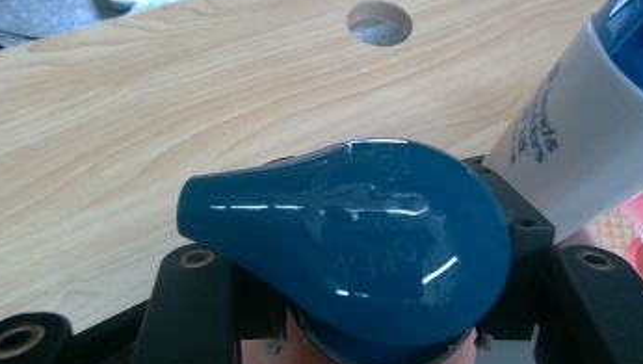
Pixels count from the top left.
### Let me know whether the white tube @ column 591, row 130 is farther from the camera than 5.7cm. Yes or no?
Yes

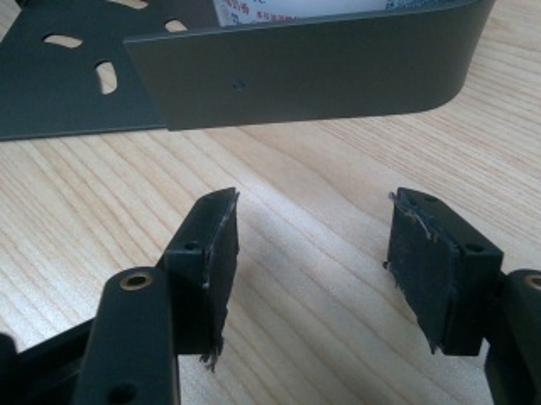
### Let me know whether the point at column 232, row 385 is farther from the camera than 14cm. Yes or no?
No

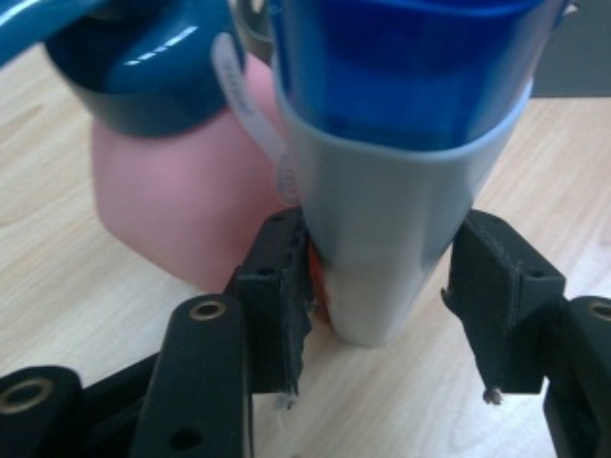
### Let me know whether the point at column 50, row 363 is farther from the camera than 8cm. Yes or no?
Yes

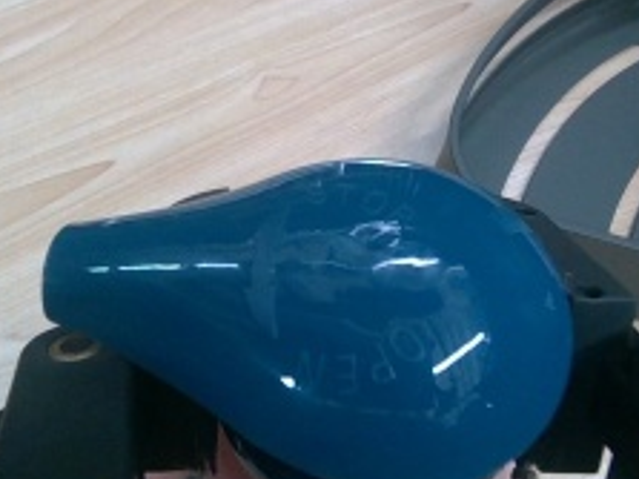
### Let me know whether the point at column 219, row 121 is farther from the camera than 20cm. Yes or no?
Yes

